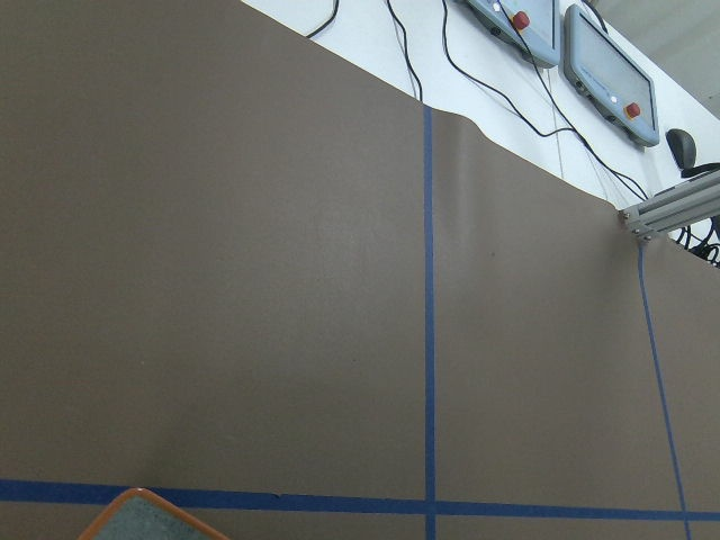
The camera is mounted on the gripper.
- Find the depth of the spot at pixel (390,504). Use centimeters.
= 39.0
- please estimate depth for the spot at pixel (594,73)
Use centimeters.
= 106.5
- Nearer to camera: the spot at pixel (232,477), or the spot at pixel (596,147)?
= spot at pixel (232,477)
